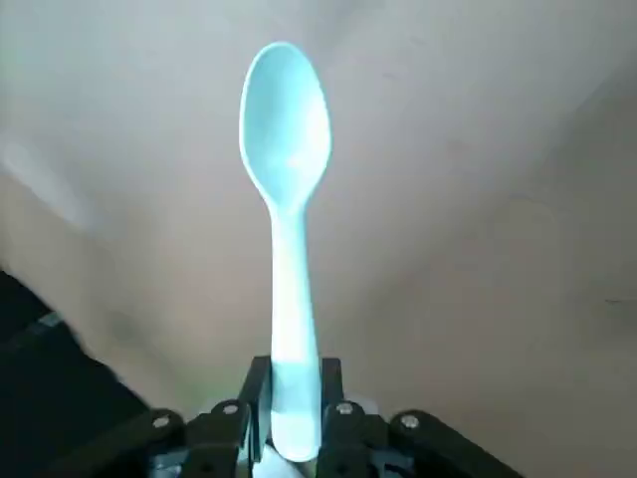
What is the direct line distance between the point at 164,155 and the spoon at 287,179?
~29.9 centimeters
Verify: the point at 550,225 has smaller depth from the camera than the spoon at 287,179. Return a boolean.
false
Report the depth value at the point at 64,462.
~8.7 centimeters
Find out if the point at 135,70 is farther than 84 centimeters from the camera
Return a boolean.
false
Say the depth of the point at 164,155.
~39.7 centimeters
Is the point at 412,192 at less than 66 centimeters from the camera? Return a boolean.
true
